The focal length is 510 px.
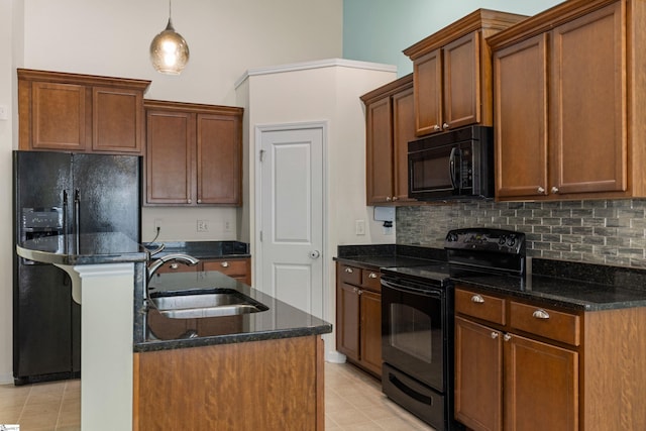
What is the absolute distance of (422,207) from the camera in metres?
4.21

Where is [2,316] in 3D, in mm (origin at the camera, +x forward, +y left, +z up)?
(3867, 2424, -763)

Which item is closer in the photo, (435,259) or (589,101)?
(589,101)

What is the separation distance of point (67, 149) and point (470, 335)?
3393 mm

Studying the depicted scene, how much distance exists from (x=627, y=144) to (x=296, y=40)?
157 inches

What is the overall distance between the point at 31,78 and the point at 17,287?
1.63 metres

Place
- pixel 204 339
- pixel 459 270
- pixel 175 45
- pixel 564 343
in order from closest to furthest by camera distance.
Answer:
pixel 204 339
pixel 564 343
pixel 175 45
pixel 459 270

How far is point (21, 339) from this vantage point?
12.6 ft

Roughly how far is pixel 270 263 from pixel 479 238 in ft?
6.49

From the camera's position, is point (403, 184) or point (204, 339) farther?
point (403, 184)

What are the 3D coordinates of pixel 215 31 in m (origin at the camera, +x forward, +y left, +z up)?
(5.21, 1.10, 1.87)

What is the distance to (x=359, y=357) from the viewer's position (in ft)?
13.1

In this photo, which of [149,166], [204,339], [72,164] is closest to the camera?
[204,339]

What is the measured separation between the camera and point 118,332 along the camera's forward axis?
1495 mm

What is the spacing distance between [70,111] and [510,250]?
138 inches

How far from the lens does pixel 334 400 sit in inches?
139

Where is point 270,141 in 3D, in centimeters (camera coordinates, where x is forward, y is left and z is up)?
(460, 48, 66)

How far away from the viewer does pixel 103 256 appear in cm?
146

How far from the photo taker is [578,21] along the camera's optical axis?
2396 millimetres

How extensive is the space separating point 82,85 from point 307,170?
1.97m

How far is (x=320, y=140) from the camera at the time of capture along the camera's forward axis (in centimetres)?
445

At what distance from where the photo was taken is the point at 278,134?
15.0ft

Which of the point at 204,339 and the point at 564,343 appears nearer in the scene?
the point at 204,339
